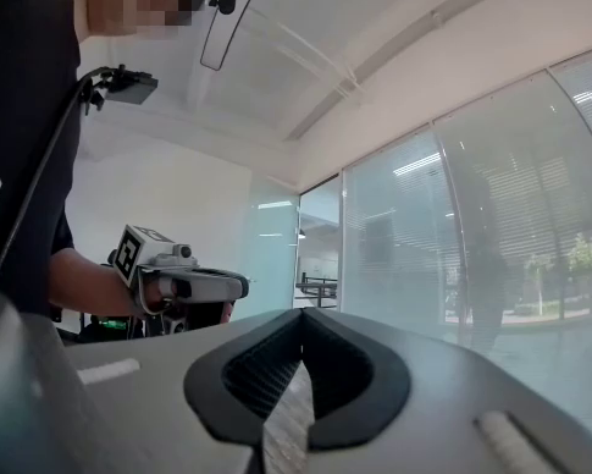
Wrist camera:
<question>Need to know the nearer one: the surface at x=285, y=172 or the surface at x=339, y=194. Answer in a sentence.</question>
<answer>The surface at x=339, y=194 is closest.</answer>
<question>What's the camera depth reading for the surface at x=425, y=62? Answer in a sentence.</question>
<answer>I'd estimate 1.06 meters.</answer>
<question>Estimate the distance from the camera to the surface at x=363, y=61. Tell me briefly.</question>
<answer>1.44 meters from the camera.</answer>
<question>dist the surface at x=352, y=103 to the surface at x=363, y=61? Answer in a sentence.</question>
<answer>They're about 0.53 meters apart.</answer>
